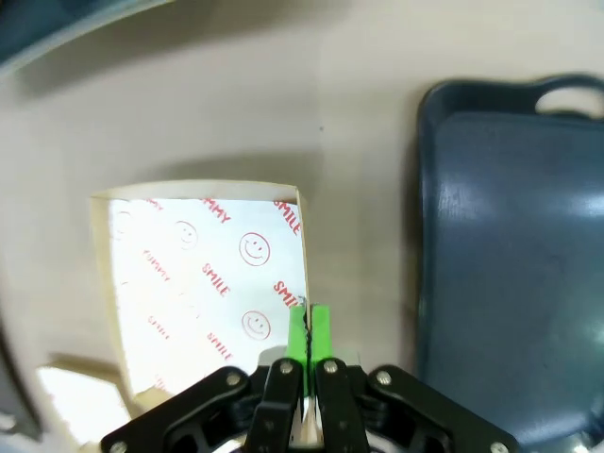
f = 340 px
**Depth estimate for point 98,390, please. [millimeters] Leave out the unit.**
284

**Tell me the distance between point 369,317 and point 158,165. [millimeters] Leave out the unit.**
201

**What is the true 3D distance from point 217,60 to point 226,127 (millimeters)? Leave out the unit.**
52

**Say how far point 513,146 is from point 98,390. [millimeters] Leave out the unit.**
435

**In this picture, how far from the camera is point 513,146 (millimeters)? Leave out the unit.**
213

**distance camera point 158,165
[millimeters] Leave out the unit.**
245

